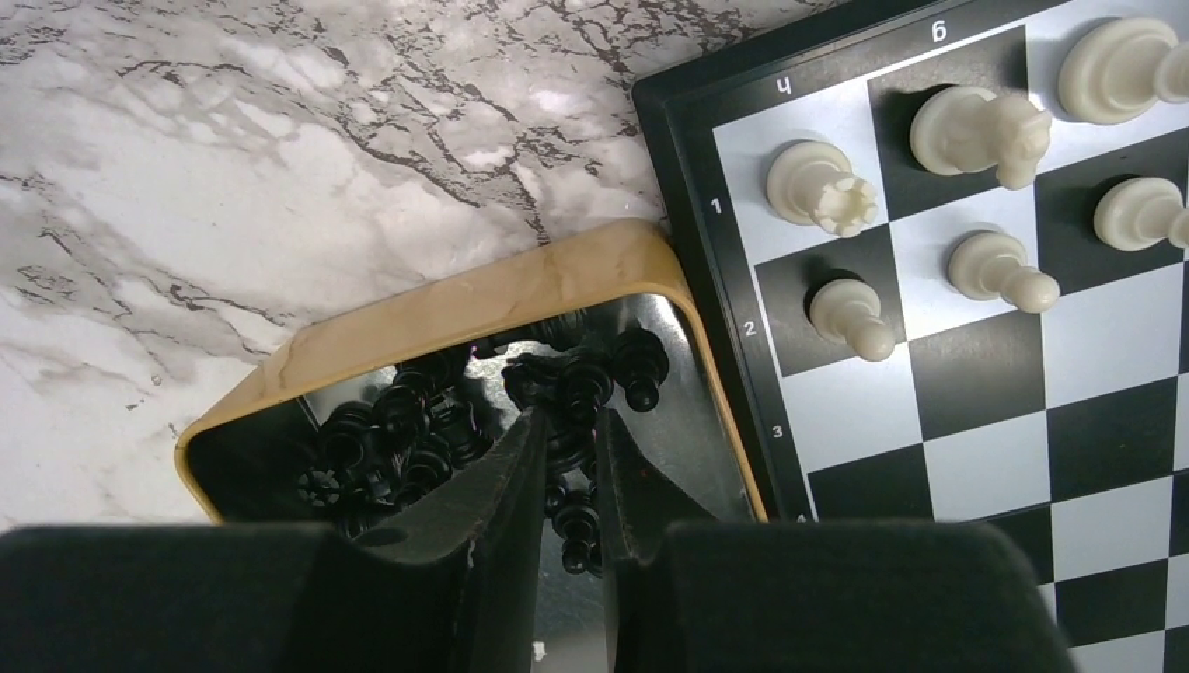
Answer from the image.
> Any idea how wide the black pawn located at (637,351) is in cm? Reply in plain English.
Somewhere near 1.4 centimetres.
